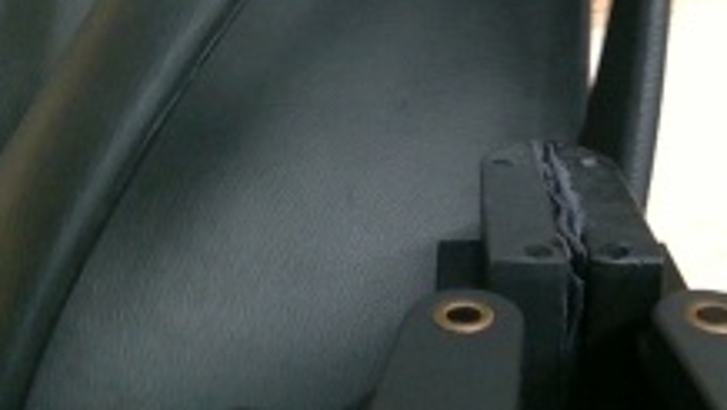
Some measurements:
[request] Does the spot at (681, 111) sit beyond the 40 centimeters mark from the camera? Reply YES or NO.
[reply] NO
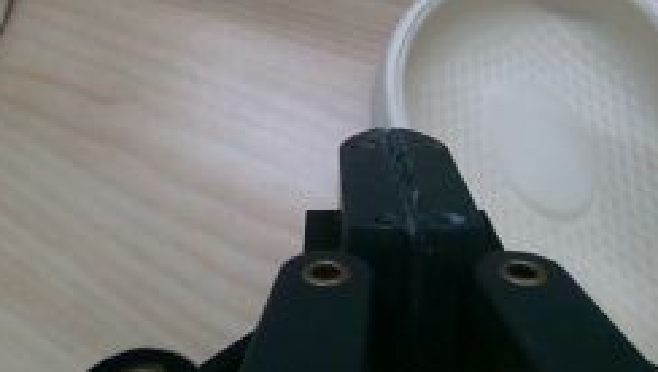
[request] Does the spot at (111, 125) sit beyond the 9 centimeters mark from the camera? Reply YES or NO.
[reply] YES
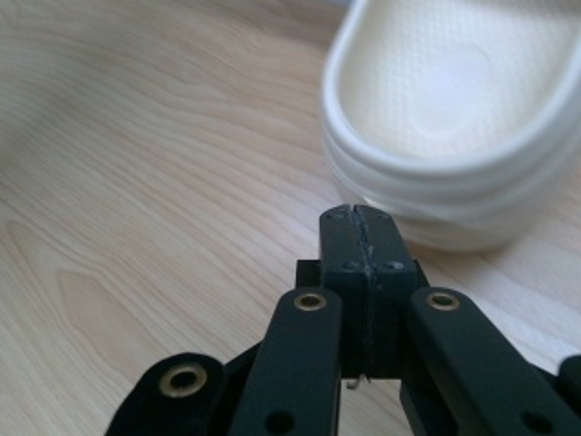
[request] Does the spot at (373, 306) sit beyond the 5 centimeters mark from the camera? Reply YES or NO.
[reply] YES
